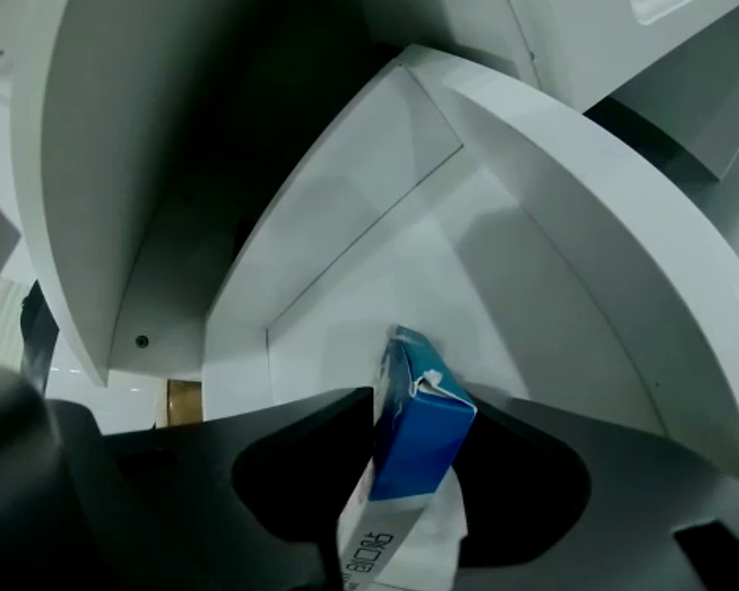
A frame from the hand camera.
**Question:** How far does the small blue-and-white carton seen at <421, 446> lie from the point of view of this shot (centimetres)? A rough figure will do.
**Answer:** 8 cm

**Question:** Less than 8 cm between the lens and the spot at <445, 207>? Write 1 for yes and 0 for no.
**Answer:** 0

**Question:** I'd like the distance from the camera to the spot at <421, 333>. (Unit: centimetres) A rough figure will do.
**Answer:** 15 cm

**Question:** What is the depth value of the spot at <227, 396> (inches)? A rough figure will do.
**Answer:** 10 in

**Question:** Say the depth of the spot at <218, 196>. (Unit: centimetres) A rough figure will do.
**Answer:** 40 cm

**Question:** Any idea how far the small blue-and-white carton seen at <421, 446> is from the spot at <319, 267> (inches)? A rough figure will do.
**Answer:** 7 in

